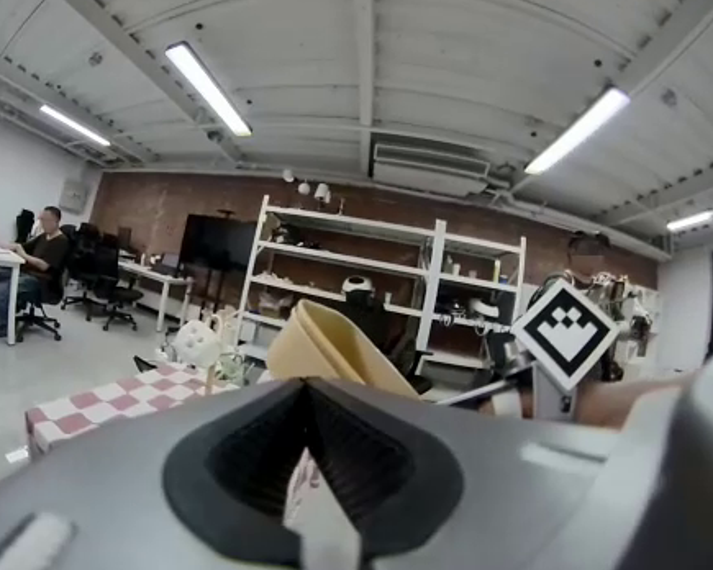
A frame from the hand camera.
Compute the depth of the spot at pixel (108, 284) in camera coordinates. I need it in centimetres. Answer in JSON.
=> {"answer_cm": 200}
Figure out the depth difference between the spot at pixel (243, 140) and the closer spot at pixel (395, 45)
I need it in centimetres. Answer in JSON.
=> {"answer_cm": 149}
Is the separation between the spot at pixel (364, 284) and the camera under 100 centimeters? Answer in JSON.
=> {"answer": false}
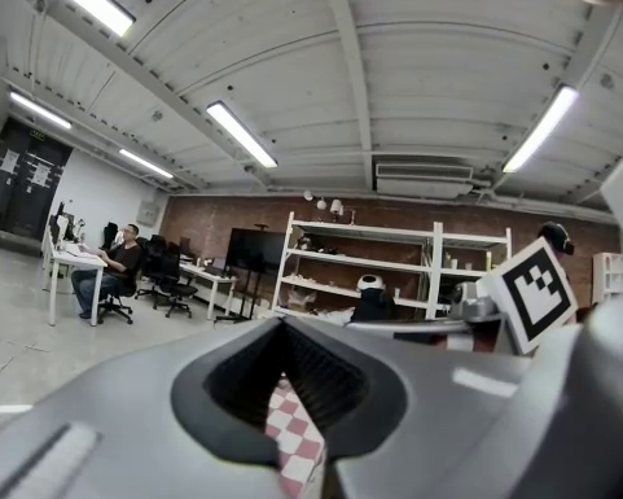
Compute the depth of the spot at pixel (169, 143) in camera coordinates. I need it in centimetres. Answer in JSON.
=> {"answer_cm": 267}
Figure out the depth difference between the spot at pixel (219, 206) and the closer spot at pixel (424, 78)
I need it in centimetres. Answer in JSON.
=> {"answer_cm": 293}
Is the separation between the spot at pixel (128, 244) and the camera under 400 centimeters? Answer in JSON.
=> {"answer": true}
